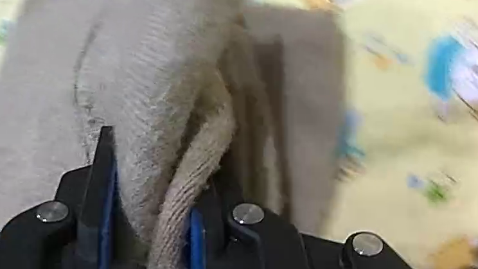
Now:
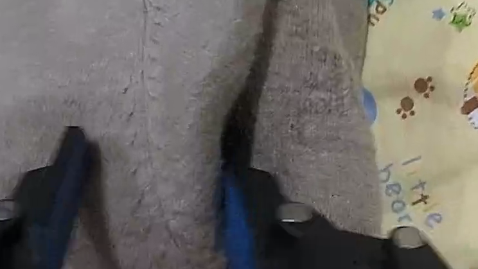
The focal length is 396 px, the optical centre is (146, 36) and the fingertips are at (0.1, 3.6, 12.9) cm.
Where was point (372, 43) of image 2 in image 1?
[335, 203]
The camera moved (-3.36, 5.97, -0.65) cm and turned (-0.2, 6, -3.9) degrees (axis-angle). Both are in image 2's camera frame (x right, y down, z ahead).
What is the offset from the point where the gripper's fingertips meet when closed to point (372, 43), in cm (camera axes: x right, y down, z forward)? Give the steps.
Match in image 1: (335, 203)
Lens distortion: too large to triangulate
Depth by eye ≈ 12.9 cm
Right of the camera ≈ 8.4 cm
Down from the camera ≈ 0.2 cm
Offset = (right, down, depth) - fingertips = (8.4, 0.2, 12.9) - (0.1, 3.6, 12.9) = (8.3, -3.4, 0.0) cm
Between the fingers? no
